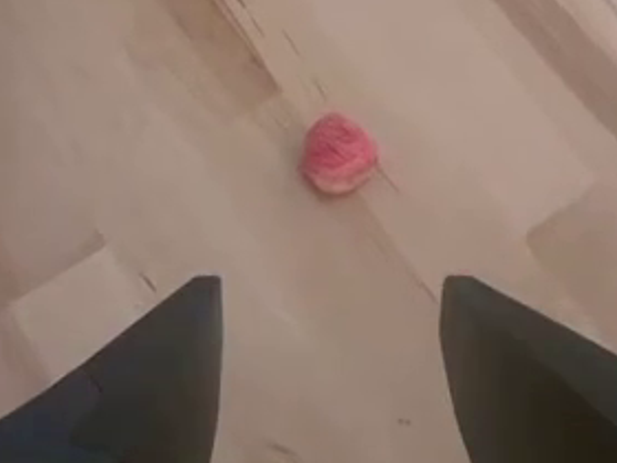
The red toy fruit has a width of 1.1 inches.
Relative to the camera, the red toy fruit sits at a depth of 10.7 inches.
